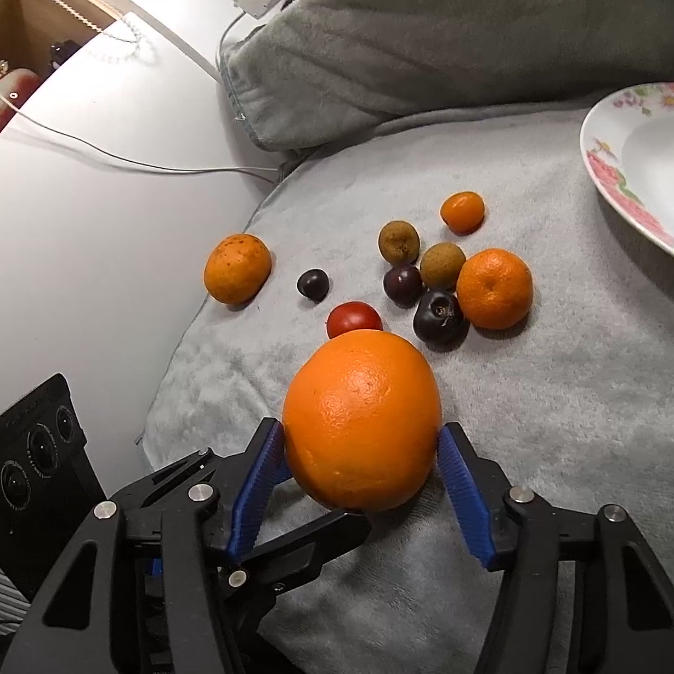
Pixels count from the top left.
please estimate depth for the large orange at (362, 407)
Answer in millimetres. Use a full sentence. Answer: Relative to the camera, the large orange at (362, 407) sits at a depth of 108mm.
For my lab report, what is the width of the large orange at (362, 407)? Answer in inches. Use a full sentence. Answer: The large orange at (362, 407) measures 2.3in across.
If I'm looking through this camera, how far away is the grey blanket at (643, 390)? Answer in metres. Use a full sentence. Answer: The camera is separated from the grey blanket at (643, 390) by 0.095m.
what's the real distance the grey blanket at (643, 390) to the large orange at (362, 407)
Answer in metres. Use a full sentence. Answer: The 3D distance between the grey blanket at (643, 390) and the large orange at (362, 407) comes to 0.110m.
